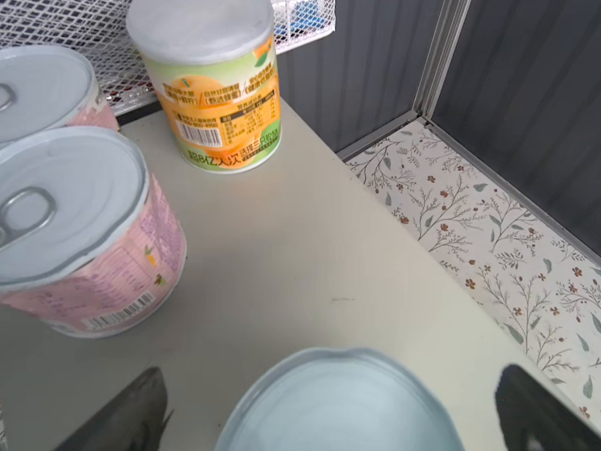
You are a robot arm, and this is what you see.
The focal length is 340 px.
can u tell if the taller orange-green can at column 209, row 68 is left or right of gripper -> Left
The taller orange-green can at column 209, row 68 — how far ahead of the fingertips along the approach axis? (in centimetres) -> 11.6 centimetres
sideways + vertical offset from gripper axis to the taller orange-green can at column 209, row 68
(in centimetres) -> 5.9 centimetres to the left; 6.4 centimetres up
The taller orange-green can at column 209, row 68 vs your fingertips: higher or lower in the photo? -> Higher
